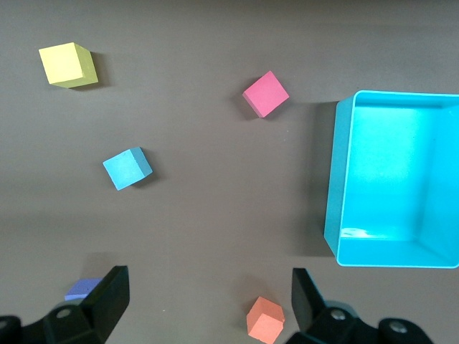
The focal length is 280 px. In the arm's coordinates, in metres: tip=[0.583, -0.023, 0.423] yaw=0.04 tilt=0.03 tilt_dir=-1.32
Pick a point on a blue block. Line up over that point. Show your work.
Blue block: pixel (128, 168)
Where the gripper would land: (222, 171)
Offset right in the image ≈ -0.176 m
Offset up in the image ≈ 0.018 m
Image right, in the arm's axes = (cos(yaw), sin(yaw)) = (cos(0.04), sin(0.04)) = (0.999, 0.040)
Image up, in the arm's axes = (-sin(yaw), cos(yaw)) = (-0.040, 0.999)
Move = offset right × image right + offset up × image up = -0.176 × (0.999, 0.040) + 0.018 × (-0.040, 0.999) = (-0.177, 0.011) m
Target = tip + move = (0.583, -0.023) + (-0.177, 0.011) = (0.406, -0.012) m
Distance to move = √((-0.177)² + 0.011²) = 0.177 m
Lined up before moving (within 0.02 m)? 0.177 ≥ 0.02, so no
